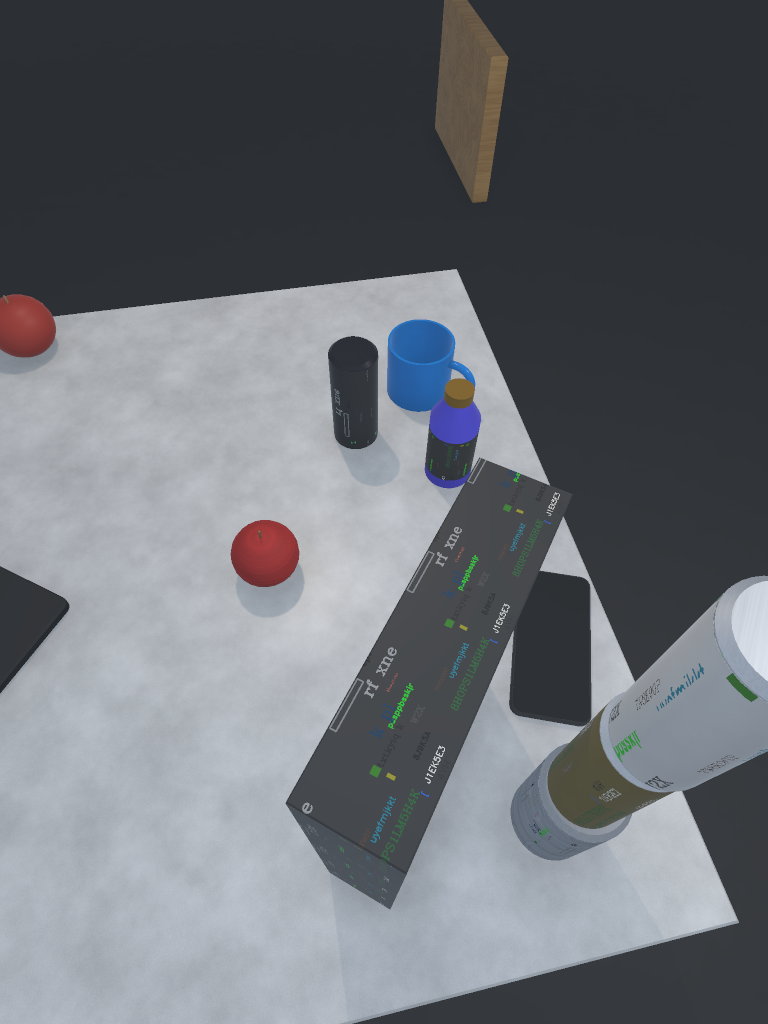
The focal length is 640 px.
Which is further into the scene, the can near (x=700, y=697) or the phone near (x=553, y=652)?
The phone sits farther back.
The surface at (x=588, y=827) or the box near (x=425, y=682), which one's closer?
The box near (x=425, y=682) is closer to the camera.
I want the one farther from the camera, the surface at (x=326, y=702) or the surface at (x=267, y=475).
The farther one is the surface at (x=267, y=475).
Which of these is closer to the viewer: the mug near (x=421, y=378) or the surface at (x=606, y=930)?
The surface at (x=606, y=930) is closest.
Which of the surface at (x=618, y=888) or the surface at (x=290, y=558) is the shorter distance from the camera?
the surface at (x=618, y=888)
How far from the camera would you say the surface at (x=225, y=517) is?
The depth is 71.5 cm.
